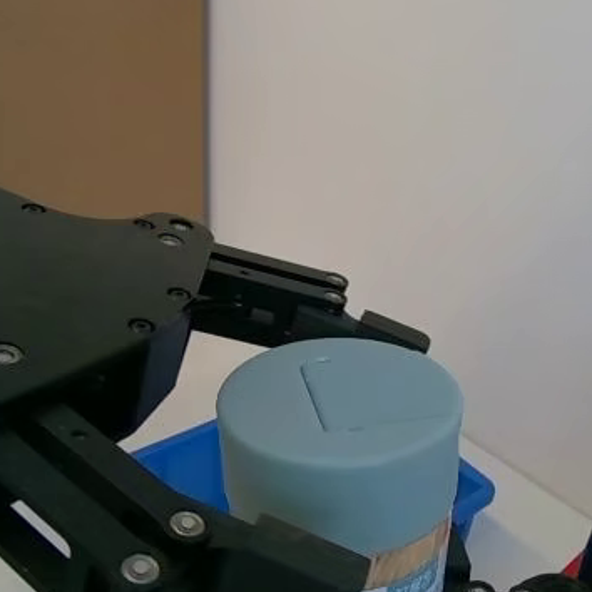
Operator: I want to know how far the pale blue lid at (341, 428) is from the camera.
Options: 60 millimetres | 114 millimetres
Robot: 114 millimetres
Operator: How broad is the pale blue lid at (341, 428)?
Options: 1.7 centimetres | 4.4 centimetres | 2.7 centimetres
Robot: 4.4 centimetres
